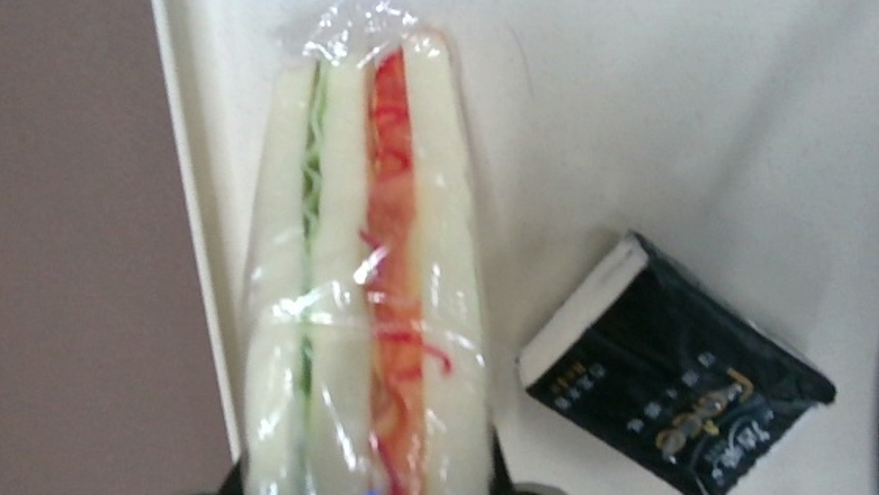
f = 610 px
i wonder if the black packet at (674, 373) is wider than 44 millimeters Yes
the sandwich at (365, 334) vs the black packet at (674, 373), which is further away The black packet
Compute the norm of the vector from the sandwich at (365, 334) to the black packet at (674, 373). Roughly 9.1 centimeters
